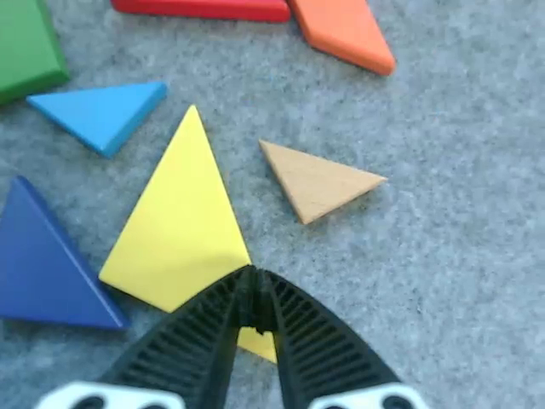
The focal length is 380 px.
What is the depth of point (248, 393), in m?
0.13
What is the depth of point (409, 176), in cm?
14.5
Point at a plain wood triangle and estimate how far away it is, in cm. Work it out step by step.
Location: (317, 181)
Edge pixels: (303, 223), (323, 157)
Size in the image = sqrt((323 - 303)^2 + (223 - 157)^2) = 69 px
True size ≈ 2.4 cm
Depth = focal length * true size / size in the image = 380 * 2.4 / 69 = 13.2 cm
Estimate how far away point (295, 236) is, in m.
0.14
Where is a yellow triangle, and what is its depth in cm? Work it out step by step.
Location: (180, 231)
Edge pixels: (144, 191), (245, 247)
Size in the image = sqrt((245 - 144)^2 + (247 - 191)^2) = 115 px
True size ≈ 4.0 cm
Depth = focal length * true size / size in the image = 380 * 4.0 / 115 = 13.2 cm
